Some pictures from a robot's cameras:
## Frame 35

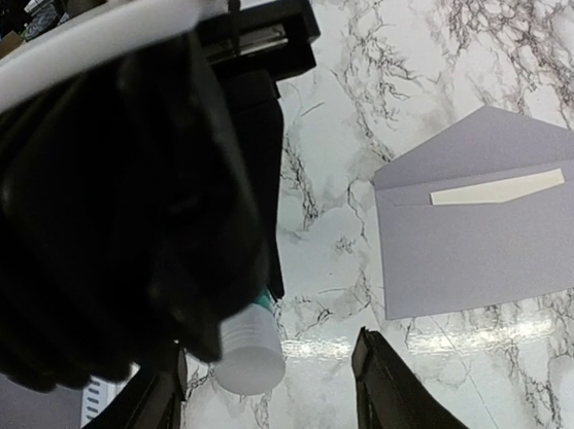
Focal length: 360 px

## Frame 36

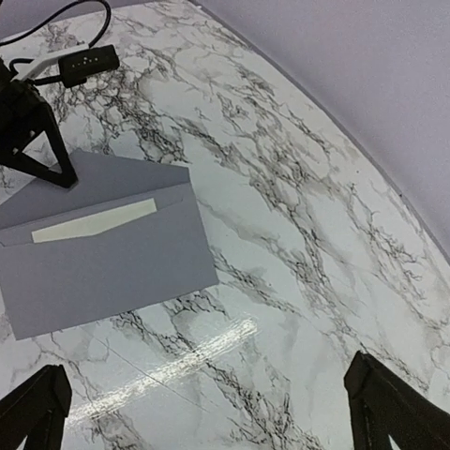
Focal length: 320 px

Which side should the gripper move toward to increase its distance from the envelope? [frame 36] right
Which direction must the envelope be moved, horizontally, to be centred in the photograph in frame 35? left
